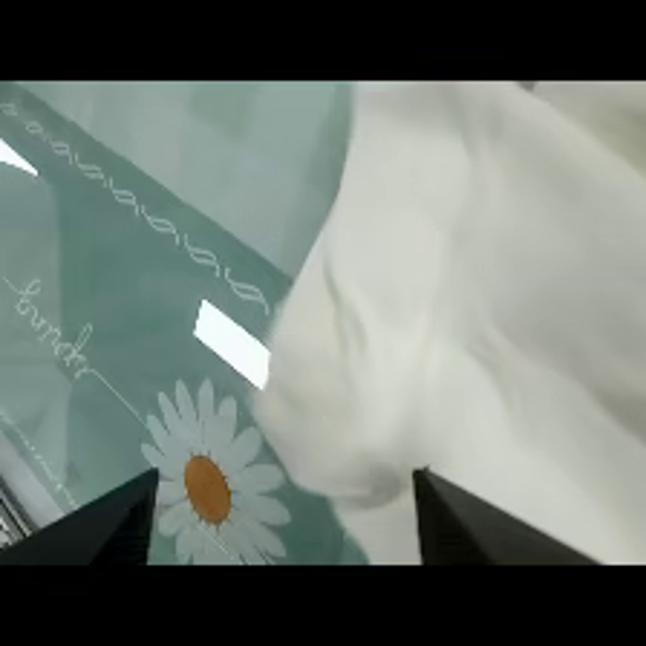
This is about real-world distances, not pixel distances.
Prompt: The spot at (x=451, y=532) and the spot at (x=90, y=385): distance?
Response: 12.9 inches

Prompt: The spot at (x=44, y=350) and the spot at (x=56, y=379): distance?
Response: 0.9 inches

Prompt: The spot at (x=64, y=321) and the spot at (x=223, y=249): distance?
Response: 7.0 inches

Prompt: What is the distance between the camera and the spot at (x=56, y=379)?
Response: 18.9 inches

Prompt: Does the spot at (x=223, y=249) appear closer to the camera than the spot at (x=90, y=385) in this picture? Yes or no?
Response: Yes

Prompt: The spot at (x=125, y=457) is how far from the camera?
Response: 16.9 inches

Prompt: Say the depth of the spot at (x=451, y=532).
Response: 6.5 inches

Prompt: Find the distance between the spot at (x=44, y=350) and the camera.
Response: 19.0 inches

